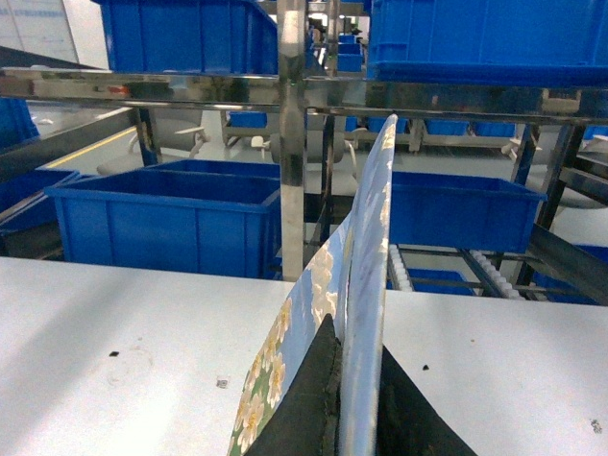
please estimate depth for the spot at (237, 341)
Roughly 562 millimeters.
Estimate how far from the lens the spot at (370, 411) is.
Roughly 68 millimeters.
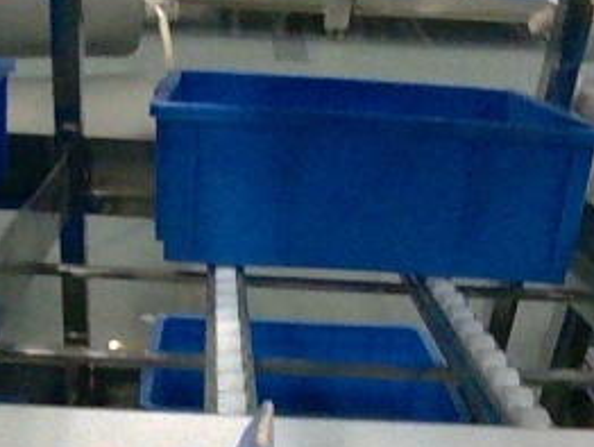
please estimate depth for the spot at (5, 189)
Roughly 1139 millimeters.
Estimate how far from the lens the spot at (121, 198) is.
Roughly 1250 millimeters.
